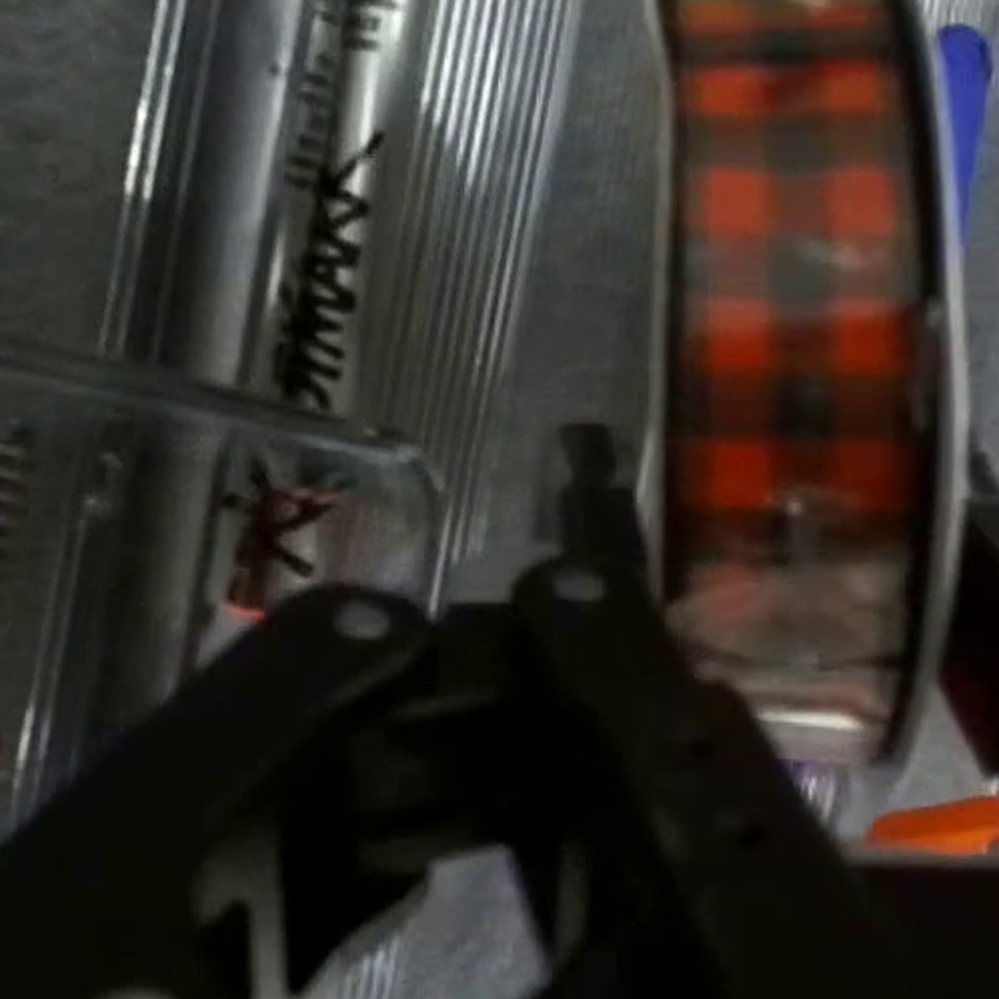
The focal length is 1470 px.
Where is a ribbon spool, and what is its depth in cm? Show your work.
Location: (809, 495)
Endpoints: (661, 366), (957, 364)
Size in pixels = √((957 − 661)² + (366 − 364)²) = 296 px
Physical size ≈ 2.9 cm
Distance = focal length × physical size ÷ size in pixels = 1470 × 2.9 ÷ 296 = 14.4 cm
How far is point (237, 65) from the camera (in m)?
0.220
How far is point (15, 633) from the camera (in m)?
0.204
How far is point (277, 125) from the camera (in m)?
0.225
